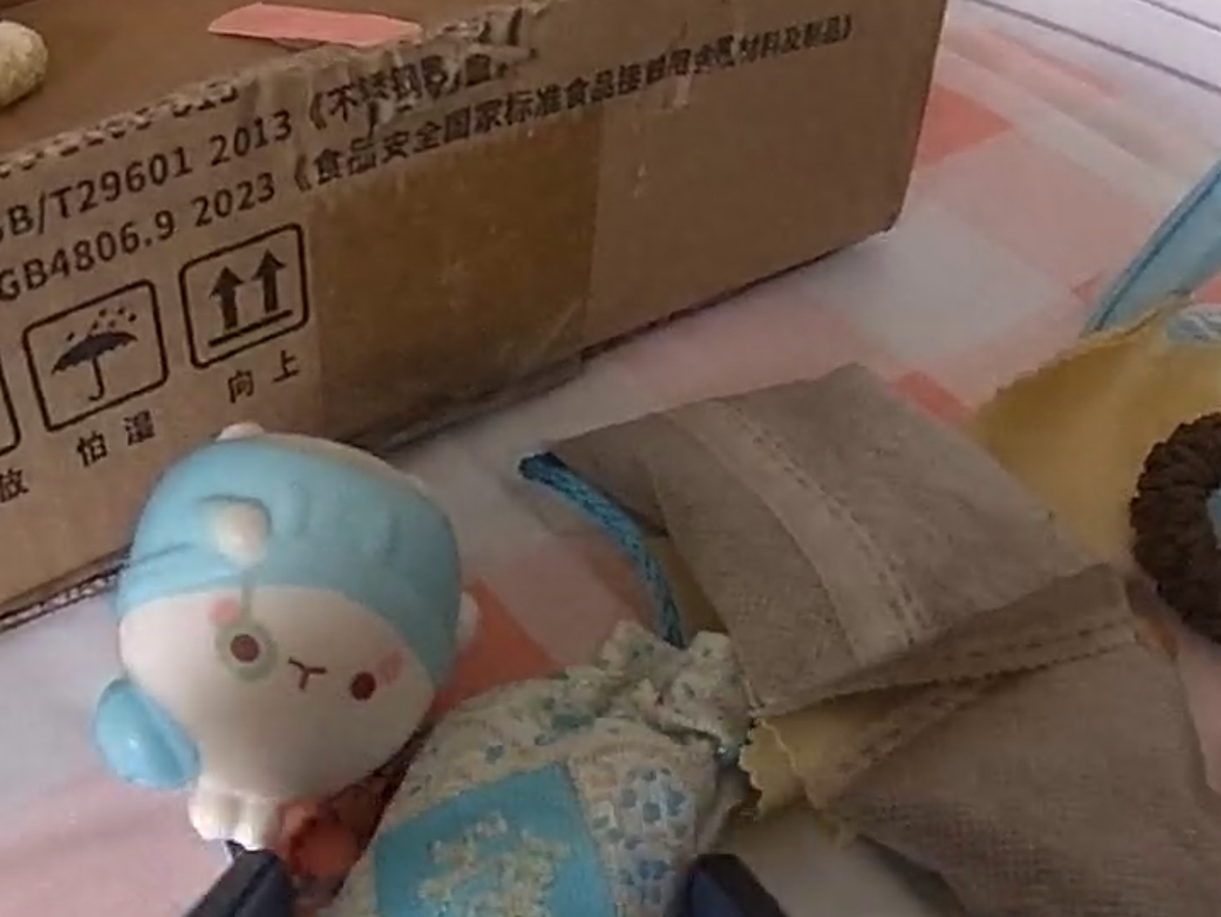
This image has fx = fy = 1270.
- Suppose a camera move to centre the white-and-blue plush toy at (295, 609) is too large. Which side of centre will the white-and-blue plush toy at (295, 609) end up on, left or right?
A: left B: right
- B
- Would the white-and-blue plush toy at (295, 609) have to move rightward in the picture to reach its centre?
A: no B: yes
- B
